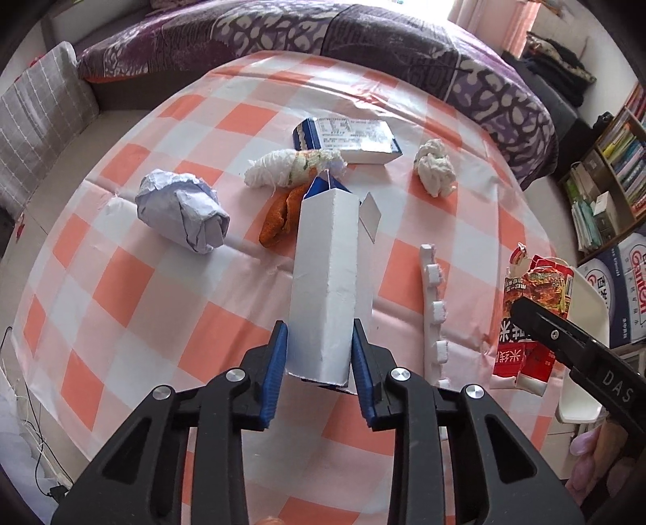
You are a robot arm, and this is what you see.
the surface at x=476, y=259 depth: 21 centimeters
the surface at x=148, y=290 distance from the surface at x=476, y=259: 29 centimeters
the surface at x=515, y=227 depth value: 23 centimeters
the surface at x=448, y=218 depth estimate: 22 centimeters
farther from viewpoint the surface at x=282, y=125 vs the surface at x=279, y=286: the surface at x=282, y=125
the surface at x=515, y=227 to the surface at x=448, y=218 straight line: 11 centimeters
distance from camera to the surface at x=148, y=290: 17 centimeters
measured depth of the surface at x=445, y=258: 20 centimeters
